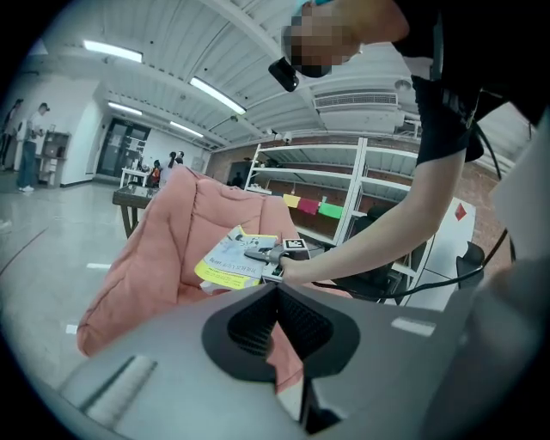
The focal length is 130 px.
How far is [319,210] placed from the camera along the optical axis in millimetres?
1626

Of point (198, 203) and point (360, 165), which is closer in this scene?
point (198, 203)

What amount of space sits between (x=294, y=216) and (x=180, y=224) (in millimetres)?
2301

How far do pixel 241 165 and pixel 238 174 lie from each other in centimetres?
26.4

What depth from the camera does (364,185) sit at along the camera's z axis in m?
1.431

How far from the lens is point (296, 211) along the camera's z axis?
2.582m

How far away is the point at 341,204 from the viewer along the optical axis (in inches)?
80.55

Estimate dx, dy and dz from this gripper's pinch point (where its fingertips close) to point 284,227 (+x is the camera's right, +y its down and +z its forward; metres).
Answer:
(0.036, -0.015, 0.535)

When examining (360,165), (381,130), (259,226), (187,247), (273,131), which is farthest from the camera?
(273,131)

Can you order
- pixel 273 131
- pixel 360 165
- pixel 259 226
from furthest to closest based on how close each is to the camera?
1. pixel 273 131
2. pixel 360 165
3. pixel 259 226

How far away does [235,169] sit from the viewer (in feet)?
10.917

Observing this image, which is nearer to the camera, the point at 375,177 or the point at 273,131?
the point at 375,177

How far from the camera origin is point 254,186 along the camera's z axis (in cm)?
256.1

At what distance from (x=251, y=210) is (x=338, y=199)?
1881 millimetres

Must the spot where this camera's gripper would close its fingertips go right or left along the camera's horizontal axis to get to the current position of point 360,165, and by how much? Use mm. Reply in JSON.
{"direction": "right", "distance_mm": 1020}

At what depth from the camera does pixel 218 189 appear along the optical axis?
588 mm

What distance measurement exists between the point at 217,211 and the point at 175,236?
0.223 metres

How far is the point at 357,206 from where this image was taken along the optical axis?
181.4 centimetres

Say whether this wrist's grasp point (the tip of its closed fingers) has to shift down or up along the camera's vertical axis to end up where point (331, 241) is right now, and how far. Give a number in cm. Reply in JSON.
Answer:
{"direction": "down", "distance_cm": 21.5}

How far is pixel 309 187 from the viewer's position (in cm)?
242.2

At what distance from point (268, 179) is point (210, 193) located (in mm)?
2640

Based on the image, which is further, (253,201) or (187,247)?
(253,201)

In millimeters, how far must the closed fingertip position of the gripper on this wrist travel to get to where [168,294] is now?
378

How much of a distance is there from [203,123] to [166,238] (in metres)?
5.090

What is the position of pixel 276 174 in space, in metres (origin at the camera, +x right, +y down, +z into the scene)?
(0.019, -0.877, 2.445)

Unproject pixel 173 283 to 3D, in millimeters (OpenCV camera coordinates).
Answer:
(-306, 190, 305)

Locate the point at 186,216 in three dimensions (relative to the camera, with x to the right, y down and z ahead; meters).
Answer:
(-0.354, -0.011, 0.460)
